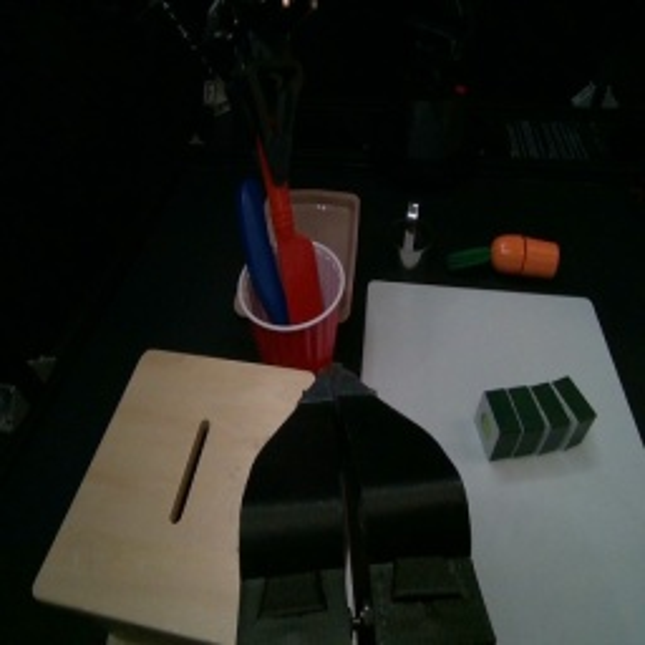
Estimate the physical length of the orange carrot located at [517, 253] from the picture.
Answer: It's about 0.08m long.
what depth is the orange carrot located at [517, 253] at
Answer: 0.48m, roughly.
